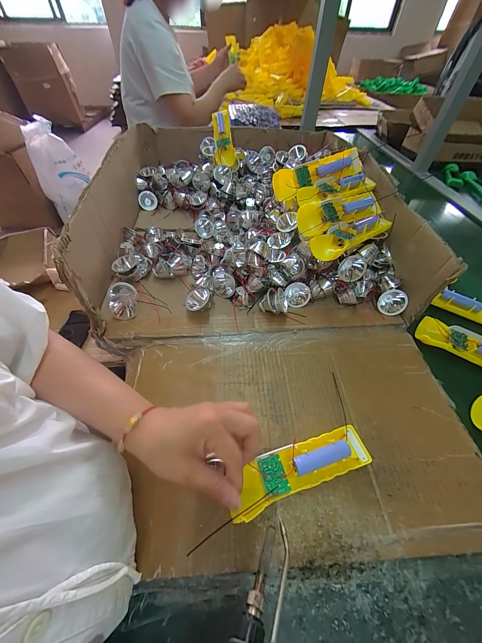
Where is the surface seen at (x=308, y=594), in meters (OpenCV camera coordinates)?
(0.061, 0.246, 0.218)

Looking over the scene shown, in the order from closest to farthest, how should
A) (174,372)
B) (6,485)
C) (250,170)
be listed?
(6,485)
(174,372)
(250,170)

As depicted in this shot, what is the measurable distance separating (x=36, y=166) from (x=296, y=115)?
3.607 feet

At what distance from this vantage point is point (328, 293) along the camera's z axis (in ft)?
1.341

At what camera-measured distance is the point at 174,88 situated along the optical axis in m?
0.626

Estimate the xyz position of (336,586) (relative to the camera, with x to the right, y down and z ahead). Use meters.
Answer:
(0.087, 0.241, 0.220)

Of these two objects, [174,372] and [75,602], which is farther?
[174,372]

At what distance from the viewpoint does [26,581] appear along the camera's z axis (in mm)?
137

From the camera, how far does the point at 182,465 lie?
8.12 inches

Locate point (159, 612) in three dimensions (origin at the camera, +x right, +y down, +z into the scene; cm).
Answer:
(-7.2, 25.7, 21.4)

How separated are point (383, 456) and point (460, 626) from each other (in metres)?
0.126

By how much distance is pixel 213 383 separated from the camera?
339 mm

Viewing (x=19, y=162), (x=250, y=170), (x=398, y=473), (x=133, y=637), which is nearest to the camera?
(x=133, y=637)

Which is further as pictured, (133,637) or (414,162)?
(414,162)

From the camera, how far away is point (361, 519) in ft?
0.801

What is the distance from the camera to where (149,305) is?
15.21 inches

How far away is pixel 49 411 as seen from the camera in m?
0.214

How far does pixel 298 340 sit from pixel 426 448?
197 mm

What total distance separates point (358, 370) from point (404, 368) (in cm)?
6.3

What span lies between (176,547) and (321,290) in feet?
1.211

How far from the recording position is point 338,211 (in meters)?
0.371

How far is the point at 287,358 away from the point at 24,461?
0.296m
